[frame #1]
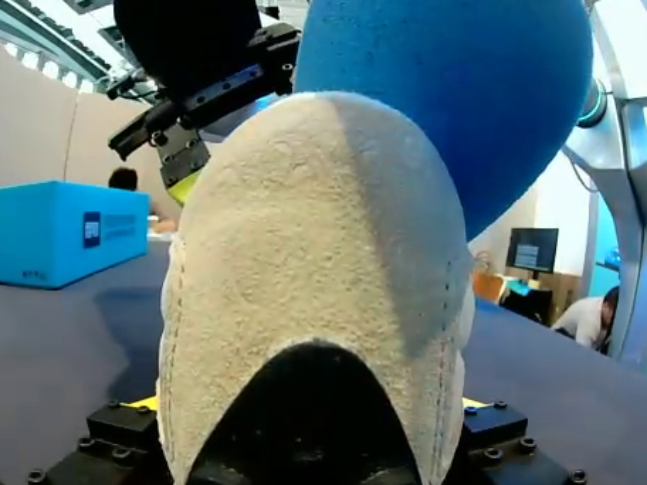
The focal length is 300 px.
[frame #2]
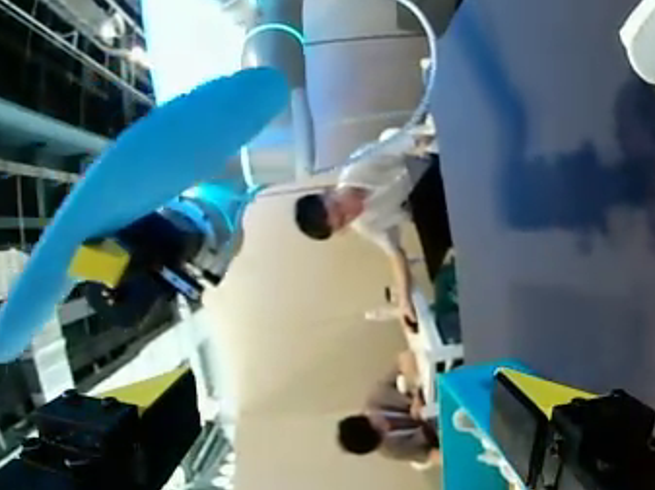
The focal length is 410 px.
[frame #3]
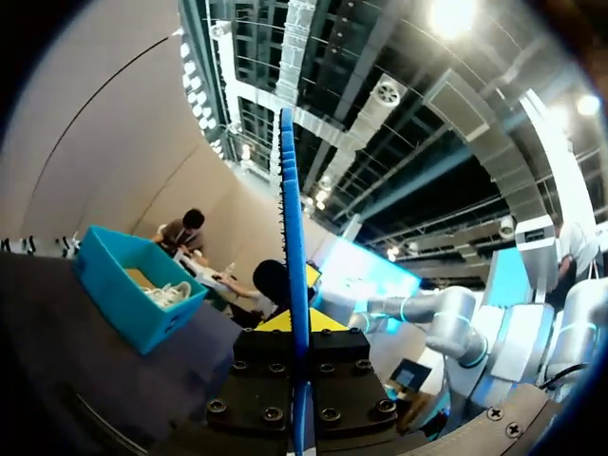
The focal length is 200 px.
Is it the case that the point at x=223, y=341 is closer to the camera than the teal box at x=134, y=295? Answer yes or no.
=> No
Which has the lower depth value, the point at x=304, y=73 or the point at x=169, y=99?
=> The point at x=169, y=99
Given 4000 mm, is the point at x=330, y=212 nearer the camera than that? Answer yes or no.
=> No
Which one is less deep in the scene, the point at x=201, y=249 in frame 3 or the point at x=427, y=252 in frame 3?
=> The point at x=201, y=249 in frame 3
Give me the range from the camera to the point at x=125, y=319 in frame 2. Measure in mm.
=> 325 mm
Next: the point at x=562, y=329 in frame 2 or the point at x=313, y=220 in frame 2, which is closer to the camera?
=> The point at x=562, y=329 in frame 2
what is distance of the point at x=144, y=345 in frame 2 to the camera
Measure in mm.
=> 6185 mm
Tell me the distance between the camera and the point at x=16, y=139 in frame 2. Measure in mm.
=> 4580 mm
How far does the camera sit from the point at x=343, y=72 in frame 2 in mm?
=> 2085 mm
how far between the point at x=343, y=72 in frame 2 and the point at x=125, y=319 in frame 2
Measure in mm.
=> 2037 mm
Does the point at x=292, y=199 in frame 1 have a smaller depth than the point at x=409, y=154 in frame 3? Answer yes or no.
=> Yes
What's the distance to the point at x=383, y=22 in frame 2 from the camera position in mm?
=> 2020 mm
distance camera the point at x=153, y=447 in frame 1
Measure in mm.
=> 55 mm
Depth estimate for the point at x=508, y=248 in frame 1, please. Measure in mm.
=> 2400 mm
